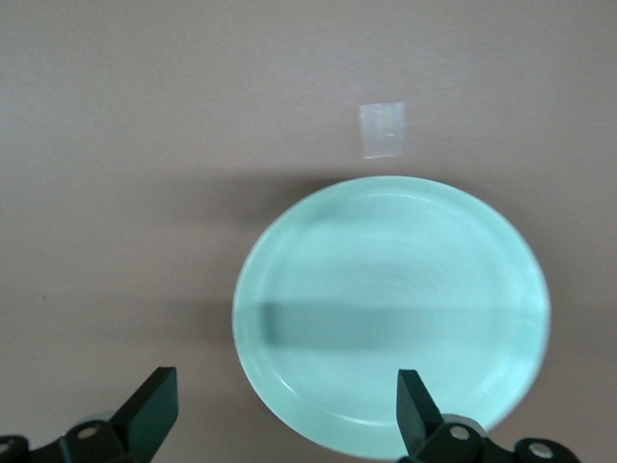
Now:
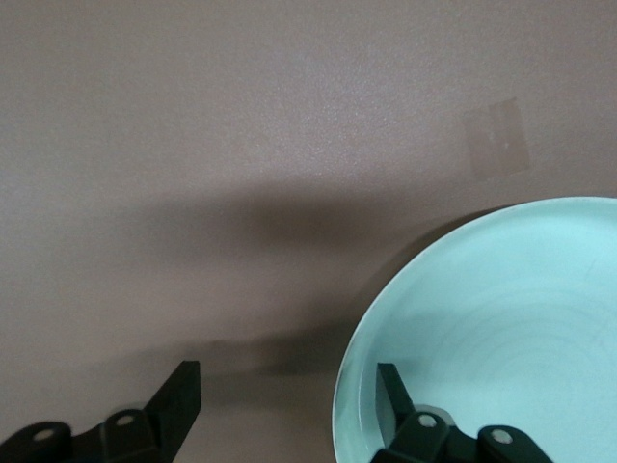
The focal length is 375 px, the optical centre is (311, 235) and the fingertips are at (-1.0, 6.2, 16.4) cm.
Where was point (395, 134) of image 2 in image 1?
[314, 113]
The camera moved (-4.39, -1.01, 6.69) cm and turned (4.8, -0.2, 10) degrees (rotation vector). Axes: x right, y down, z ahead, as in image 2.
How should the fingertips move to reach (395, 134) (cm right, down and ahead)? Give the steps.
In image 1: (314, 113)
Lens distortion: small
Without the rotation = (314, 113) rotated by (-4.8, 0.2, -10) degrees = (297, 148)
Disparity in x = 297 − 395 = -98 px
Pixels from centre = 297 − 311 = -14 px
Depth = (focal length × move right − pixels from centre × move ahead) / disparity = (375 × (-4.39) − (-14) × 6.69) / (-98) = (-1646.25 − (-93.66)) / (-98) = -1552.59 / (-98) = 15.8 cm
Right of the camera = (x − centre x) × depth / focal length = (395 − 311) × 15.8 / 375 = 3.5 cm
Down from the camera = (y − centre y) × depth / focal length = (134 − 235) × 15.8 / 375 = -4.3 cm
Offset = (right, down, depth) − fingertips = (3.5, -4.3, 15.8) − (-1.0, 6.2, 16.4) = (4.5, -10.5, -0.6) cm
Between the fingers? no
